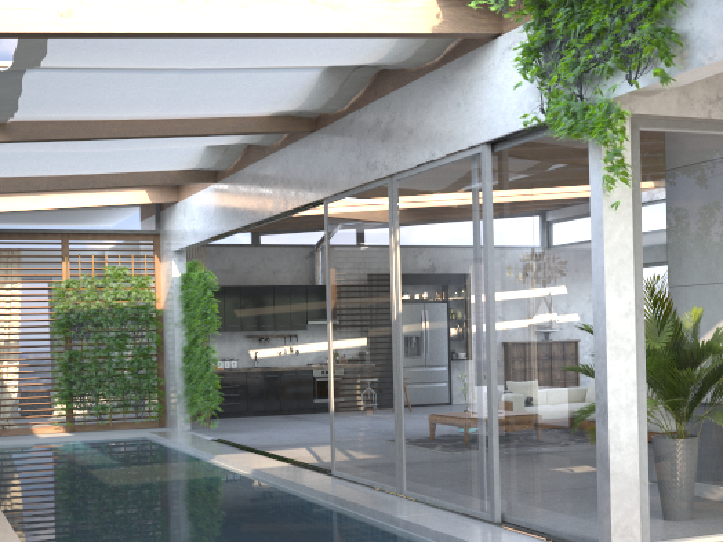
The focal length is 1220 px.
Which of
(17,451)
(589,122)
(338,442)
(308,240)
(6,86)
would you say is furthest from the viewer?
(308,240)

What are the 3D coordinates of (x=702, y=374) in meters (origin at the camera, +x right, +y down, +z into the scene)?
(2.14, 0.65, 7.50)

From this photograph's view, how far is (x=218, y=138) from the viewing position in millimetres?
13296

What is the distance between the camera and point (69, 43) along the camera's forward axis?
27.7 ft

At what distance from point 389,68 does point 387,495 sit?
3.61 metres

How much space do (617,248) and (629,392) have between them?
2.85ft

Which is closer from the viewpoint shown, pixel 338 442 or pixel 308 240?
pixel 338 442

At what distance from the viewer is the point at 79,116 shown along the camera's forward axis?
11485 mm

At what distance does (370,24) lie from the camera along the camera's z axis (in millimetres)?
8200

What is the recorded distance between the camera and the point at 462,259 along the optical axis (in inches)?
360

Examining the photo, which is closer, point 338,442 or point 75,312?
point 338,442

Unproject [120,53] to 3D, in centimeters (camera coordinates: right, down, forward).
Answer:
(-164, -149, 868)

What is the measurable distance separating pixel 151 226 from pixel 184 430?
3356 mm

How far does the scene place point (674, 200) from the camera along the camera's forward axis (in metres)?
7.49

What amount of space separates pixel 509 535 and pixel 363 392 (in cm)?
330

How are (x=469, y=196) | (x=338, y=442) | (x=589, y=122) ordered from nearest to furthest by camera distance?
(x=589, y=122) < (x=469, y=196) < (x=338, y=442)

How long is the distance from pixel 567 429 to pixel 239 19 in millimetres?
3343

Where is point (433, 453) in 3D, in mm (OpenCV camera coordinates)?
(576, 1452, 9687)

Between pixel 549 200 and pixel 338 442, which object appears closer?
pixel 549 200

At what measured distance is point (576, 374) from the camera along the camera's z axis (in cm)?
773

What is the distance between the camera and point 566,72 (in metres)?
7.28

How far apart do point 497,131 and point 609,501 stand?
2788 mm

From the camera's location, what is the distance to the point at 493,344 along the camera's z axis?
8714 mm
